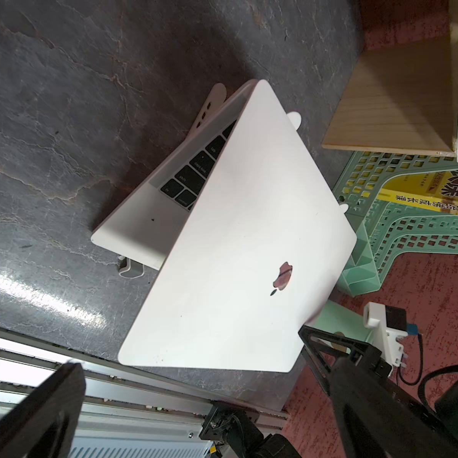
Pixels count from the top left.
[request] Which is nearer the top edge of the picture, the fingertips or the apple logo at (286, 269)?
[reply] The apple logo at (286, 269).
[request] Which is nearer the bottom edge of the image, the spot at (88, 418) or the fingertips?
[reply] The spot at (88, 418).
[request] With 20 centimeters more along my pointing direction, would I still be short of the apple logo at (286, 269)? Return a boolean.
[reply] False
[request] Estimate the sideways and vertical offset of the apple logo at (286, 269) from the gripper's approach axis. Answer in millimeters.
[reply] Right 86 millimeters; down 75 millimeters.
